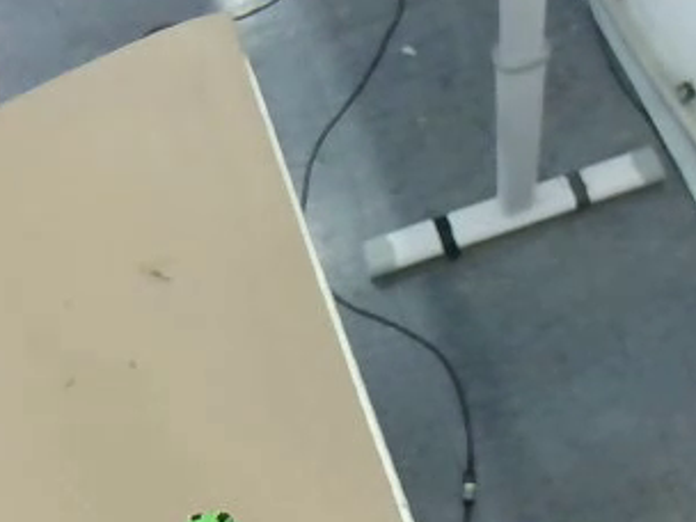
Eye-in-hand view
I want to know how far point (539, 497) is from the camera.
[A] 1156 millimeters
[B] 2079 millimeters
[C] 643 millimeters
A

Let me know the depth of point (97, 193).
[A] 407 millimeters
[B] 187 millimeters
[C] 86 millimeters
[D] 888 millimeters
A

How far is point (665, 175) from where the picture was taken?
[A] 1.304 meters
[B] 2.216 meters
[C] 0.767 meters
A

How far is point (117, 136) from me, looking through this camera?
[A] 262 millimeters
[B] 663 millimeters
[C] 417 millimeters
C

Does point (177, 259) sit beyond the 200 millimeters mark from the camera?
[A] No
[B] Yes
B

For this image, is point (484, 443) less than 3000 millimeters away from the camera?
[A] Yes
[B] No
A

